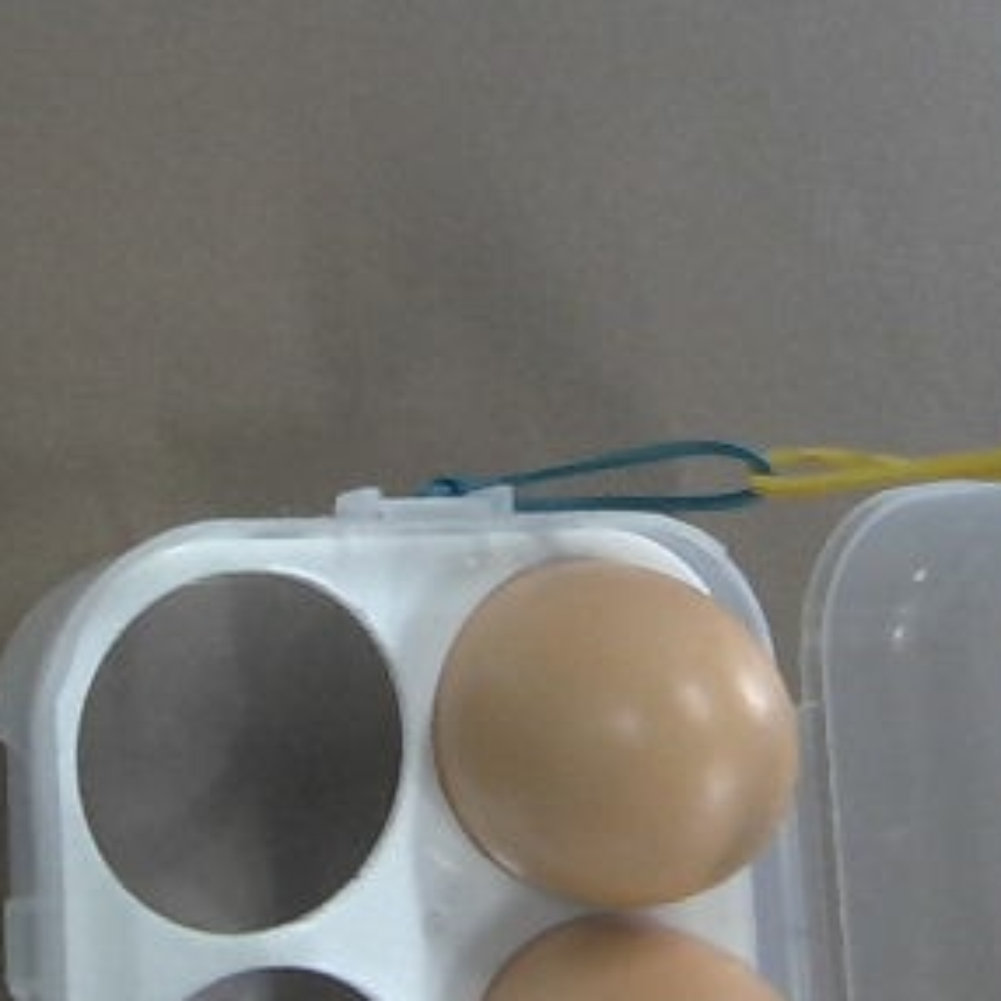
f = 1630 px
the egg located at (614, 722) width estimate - 4.5 centimetres
